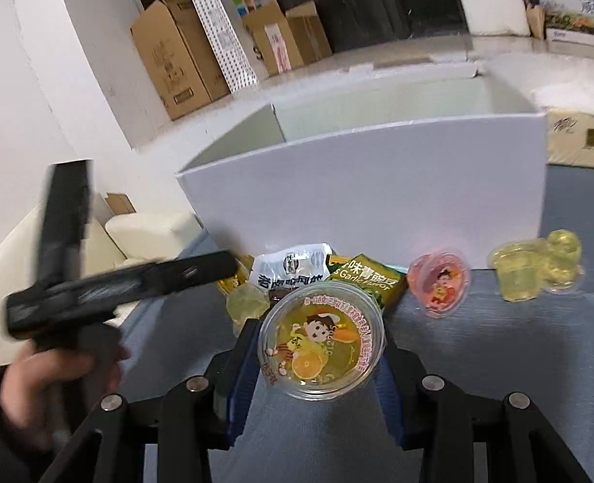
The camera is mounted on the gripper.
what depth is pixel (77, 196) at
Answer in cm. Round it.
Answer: approximately 15 centimeters
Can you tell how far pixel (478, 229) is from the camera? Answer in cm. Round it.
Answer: approximately 18 centimeters
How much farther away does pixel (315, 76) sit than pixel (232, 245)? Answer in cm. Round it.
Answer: approximately 15 centimeters
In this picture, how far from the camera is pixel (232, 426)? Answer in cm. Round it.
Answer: approximately 7 centimeters
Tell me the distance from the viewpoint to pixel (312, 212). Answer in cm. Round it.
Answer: approximately 22 centimeters
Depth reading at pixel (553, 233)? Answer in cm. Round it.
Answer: approximately 16 centimeters
